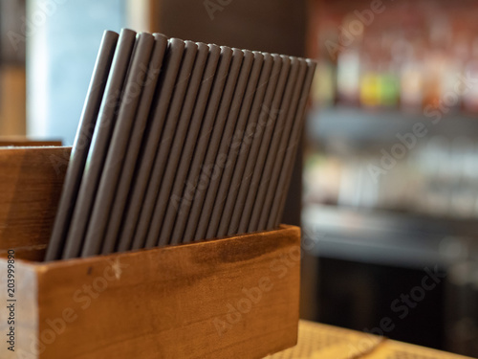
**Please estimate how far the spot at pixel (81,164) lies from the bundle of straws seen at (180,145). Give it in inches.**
2.0 inches

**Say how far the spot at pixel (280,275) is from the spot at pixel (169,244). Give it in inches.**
3.4 inches

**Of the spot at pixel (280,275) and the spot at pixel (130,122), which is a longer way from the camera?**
the spot at pixel (280,275)

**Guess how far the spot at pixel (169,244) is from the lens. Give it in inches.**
18.3 inches

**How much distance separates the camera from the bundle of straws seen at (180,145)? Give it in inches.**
18.0 inches

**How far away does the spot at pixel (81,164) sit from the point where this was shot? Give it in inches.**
17.3 inches

